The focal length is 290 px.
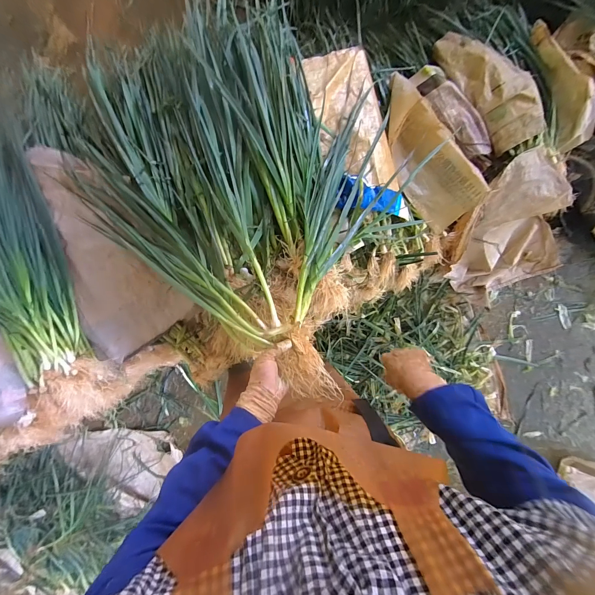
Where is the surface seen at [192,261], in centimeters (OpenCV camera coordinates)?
(-21.1, -7.1, 58.8)

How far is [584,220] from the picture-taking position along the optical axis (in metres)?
1.253

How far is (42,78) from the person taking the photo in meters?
0.799

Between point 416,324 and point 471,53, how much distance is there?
97.0 centimetres

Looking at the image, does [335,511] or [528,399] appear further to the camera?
[528,399]

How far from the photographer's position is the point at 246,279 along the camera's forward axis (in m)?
0.670

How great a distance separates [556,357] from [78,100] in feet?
6.939

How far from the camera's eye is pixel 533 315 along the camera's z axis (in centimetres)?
143.8

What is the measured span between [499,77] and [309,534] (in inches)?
51.51

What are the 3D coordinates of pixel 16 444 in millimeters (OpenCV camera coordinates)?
(-803, 421, 841)

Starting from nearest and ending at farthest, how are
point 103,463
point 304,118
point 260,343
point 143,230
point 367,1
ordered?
point 260,343
point 143,230
point 304,118
point 367,1
point 103,463

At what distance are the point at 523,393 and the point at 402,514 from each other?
5.361 ft

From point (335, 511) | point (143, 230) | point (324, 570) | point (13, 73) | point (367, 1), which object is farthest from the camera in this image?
point (367, 1)

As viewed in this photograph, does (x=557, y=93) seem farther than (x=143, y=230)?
Yes

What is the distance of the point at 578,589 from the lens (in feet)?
0.560

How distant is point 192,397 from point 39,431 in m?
0.629

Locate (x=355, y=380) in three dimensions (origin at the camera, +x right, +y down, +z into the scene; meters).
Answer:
(0.262, 0.375, 1.330)

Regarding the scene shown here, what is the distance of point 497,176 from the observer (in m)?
0.941

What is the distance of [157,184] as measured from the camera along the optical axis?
0.680 metres

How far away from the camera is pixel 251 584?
0.202m

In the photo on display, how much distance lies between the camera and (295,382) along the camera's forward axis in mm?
502

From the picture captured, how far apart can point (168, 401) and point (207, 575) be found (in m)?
1.328

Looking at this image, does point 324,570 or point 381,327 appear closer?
point 324,570
